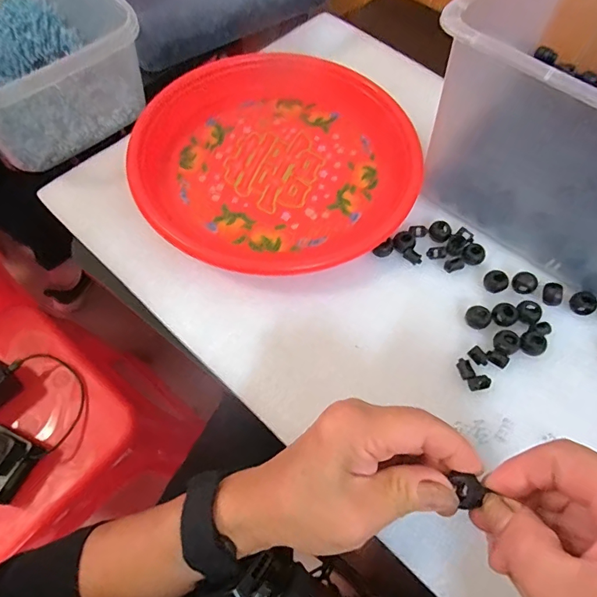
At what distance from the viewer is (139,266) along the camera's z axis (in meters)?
0.35

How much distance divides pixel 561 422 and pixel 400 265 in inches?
6.16

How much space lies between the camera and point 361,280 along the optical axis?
341mm

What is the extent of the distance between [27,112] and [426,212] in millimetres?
375

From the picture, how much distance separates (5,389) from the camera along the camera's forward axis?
55.5 centimetres

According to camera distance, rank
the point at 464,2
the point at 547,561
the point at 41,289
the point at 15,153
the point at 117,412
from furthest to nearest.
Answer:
the point at 41,289 → the point at 117,412 → the point at 15,153 → the point at 464,2 → the point at 547,561

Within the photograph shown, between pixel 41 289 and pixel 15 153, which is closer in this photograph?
pixel 15 153

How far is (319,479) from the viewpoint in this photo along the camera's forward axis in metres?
0.20

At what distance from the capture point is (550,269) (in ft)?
1.12

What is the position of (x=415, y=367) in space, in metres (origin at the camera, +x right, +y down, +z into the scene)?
(0.084, 0.050, 0.315)

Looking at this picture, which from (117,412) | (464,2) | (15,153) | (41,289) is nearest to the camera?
(464,2)

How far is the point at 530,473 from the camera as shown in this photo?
0.20 metres

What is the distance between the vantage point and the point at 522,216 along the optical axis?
365 mm

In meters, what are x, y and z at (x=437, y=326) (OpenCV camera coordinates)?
(0.105, 0.021, 0.328)

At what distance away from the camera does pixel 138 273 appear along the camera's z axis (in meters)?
0.34

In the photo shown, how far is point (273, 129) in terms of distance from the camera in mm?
408

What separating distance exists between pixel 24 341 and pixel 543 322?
0.64 metres

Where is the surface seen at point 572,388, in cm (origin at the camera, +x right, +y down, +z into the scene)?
(19.4, 6.4, 30.8)

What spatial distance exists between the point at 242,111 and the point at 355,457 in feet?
1.12

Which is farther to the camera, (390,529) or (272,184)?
(272,184)

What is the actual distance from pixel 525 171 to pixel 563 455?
0.865 feet

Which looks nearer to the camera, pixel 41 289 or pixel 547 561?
pixel 547 561

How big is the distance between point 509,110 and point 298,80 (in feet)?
0.65
